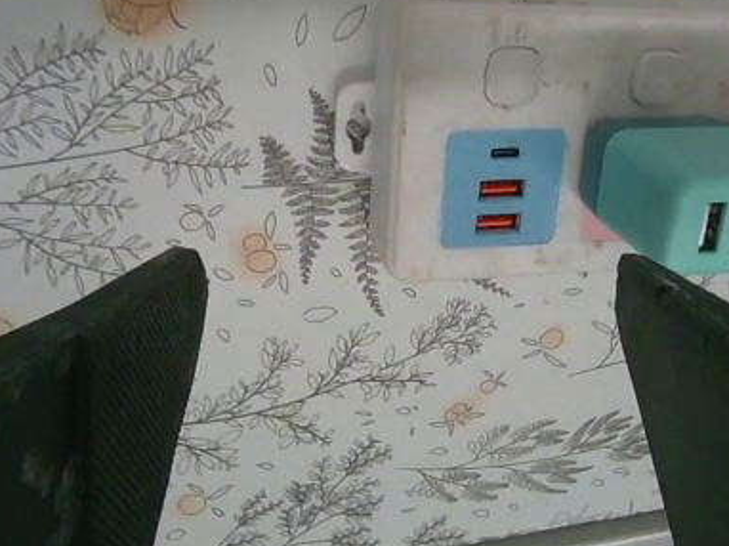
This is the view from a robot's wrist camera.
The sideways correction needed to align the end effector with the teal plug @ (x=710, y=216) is 69 mm right.
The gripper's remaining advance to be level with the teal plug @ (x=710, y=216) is 21 mm.
